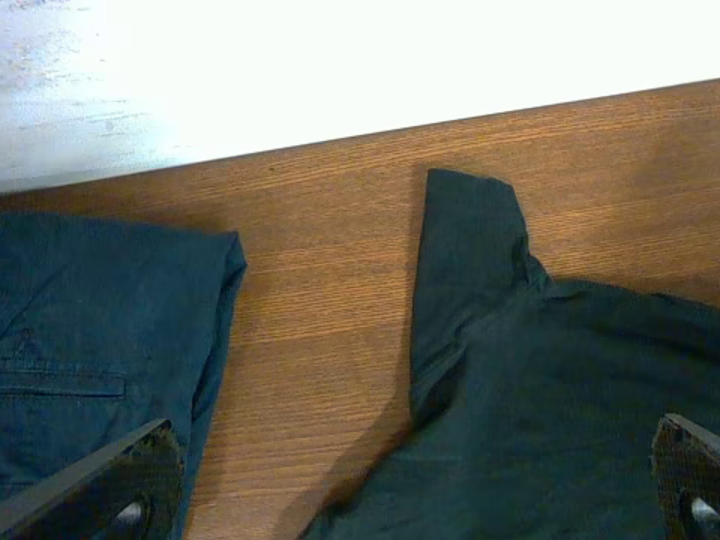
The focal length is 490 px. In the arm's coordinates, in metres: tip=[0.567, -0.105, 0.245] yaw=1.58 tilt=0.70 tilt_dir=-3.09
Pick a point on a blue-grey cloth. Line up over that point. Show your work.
Blue-grey cloth: at (86, 300)
Where the gripper would land: (430, 405)
Gap right in the image ≈ -0.224 m
Gap up in the image ≈ 0.064 m
Image right, in the arm's axes = (cos(yaw), sin(yaw)) = (cos(1.58), sin(1.58)) = (-0.009, 1.000)
Image up, in the arm's axes = (-sin(yaw), cos(yaw)) = (-1.000, -0.009)
Move = gap right × image right + gap up × image up = -0.224 × (-0.009, 1.000) + 0.064 × (-1.000, -0.009) = (-0.062, -0.225) m
Goal = tip + move = (0.567, -0.105) + (-0.062, -0.225) = (0.505, -0.330) m
Distance to move = √((-0.062)² + (-0.225)²) = 0.233 m
Lined up already (within 0.02 m)? 0.233 ≥ 0.02, so no
